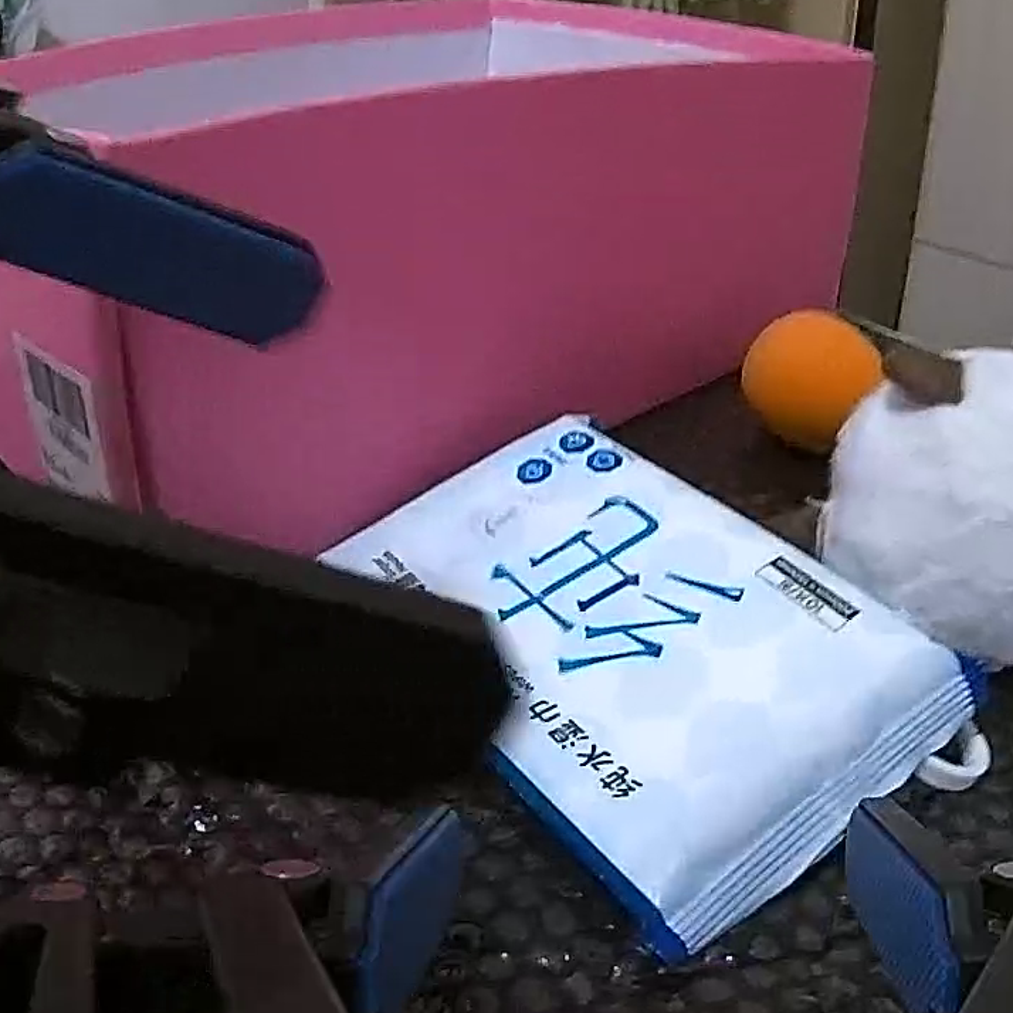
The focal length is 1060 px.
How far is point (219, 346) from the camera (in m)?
0.194
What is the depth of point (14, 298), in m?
0.213
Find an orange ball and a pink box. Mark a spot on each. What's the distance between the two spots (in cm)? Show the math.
Orange ball: pixel (810, 362), depth ≈ 29.5 cm
Pink box: pixel (551, 209), depth ≈ 25.2 cm
Difference across the image ≈ 7.7 cm
Depth difference = 29.5 − 25.2 = 4.3 cm
Distance = √(difference across the image² + depth difference²) = √(7.7² + 4.3²) = 8.8 cm
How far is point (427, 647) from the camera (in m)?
0.078
